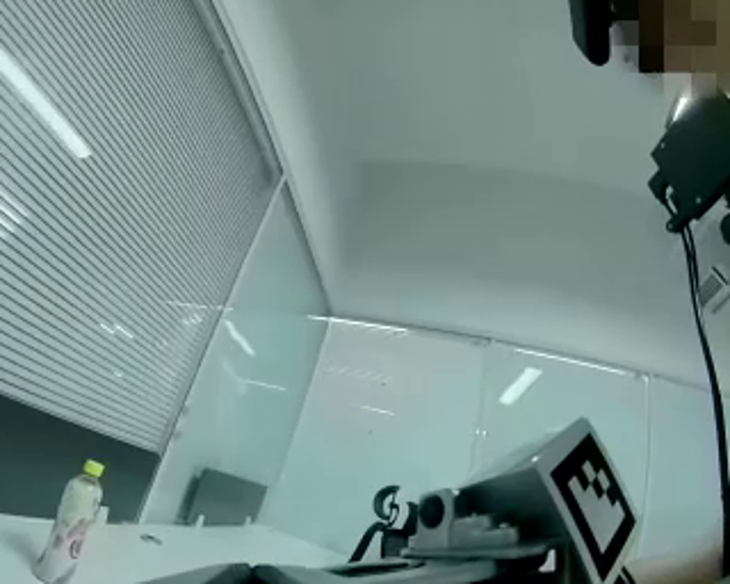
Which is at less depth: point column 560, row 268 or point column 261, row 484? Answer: Point column 261, row 484.
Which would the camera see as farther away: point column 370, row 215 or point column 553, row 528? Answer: Point column 370, row 215.
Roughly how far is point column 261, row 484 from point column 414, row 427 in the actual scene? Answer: 103 centimeters.
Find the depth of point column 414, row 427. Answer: 213 centimeters.
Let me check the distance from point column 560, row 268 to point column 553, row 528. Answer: 292 centimeters.
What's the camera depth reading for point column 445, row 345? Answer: 248 centimeters.
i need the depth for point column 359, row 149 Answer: 308 centimeters.
